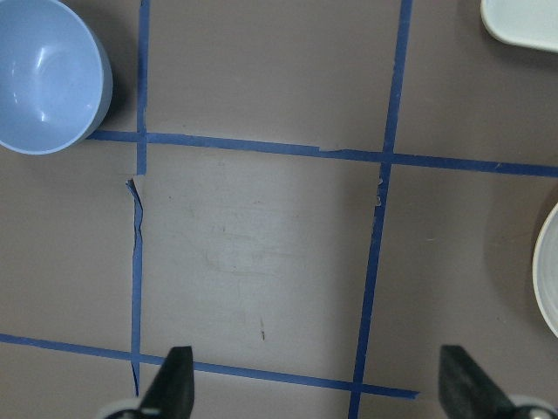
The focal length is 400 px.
<question>Is the blue bowl at (55, 67) leftward or rightward of the gripper?</question>
<answer>left</answer>
<question>Tell me the distance between the camera and the blue bowl at (55, 67). Use meters.</question>
<answer>0.393 metres</answer>
